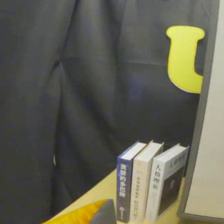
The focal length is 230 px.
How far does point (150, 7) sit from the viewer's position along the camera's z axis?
94.1cm

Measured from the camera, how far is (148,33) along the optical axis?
3.132 ft

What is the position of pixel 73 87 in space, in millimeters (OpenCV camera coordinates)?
(-196, -134, 1107)

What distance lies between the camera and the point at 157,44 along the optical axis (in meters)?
0.946

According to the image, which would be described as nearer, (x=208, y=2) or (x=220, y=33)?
(x=220, y=33)

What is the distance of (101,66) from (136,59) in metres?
0.172

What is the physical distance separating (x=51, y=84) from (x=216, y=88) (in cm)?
79.8

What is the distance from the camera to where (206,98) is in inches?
17.22

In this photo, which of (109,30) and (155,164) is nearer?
(155,164)

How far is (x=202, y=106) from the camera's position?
1.461ft

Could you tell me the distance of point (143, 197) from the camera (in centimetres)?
62.9

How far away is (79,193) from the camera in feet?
4.124

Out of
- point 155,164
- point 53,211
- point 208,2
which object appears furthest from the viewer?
point 53,211

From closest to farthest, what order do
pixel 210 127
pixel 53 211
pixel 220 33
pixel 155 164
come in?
pixel 220 33 < pixel 210 127 < pixel 155 164 < pixel 53 211

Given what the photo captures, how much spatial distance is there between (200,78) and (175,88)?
0.123 meters

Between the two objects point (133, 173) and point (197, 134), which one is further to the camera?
point (133, 173)

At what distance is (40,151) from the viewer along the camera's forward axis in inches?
40.24

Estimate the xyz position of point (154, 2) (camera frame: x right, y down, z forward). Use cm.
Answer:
(17.8, -59.5, 92.8)

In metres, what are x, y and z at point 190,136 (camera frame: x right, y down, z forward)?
(0.355, 0.133, 0.967)

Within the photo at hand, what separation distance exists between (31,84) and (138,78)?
490 millimetres

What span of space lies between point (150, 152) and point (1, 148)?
2.049 feet

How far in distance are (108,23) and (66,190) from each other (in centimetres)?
108.1

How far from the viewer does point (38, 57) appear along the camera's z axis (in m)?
0.937
